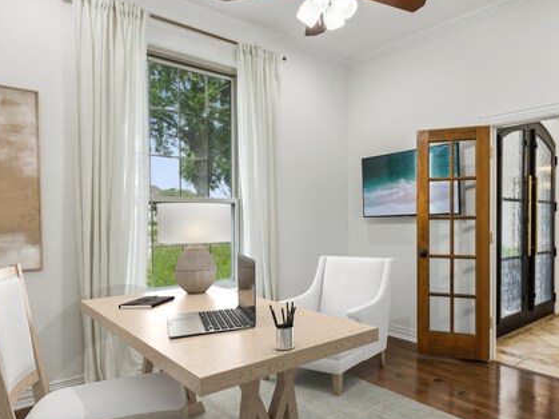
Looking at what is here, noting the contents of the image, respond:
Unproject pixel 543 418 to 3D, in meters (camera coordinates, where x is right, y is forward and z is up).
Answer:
(1.61, 2.47, -1.27)

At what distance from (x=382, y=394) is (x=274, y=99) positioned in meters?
2.67

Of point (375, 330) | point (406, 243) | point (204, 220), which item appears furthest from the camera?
point (406, 243)

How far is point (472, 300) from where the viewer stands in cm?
361

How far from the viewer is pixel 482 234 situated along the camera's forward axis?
346 centimetres

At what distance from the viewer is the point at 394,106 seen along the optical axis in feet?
14.0

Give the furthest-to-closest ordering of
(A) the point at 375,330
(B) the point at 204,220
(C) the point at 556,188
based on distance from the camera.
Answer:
1. (C) the point at 556,188
2. (B) the point at 204,220
3. (A) the point at 375,330

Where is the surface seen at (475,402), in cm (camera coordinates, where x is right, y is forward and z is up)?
(130, 271, -127)

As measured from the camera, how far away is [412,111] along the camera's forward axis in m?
4.11

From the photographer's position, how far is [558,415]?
2499 millimetres

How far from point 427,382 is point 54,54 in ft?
11.5

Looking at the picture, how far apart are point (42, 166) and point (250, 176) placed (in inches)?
63.1

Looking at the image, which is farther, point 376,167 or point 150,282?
point 376,167

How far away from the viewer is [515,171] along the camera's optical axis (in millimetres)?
4577

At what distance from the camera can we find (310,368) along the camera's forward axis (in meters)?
3.10

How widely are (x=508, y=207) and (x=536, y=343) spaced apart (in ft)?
4.67

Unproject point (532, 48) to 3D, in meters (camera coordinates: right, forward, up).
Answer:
(2.01, 3.20, 1.27)

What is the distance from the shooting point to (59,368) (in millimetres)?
2962

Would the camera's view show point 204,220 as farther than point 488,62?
No

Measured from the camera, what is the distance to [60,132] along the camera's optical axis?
297cm

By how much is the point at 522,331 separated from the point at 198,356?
4184 mm

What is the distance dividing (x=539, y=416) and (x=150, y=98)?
11.7ft

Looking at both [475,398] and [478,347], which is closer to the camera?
[475,398]
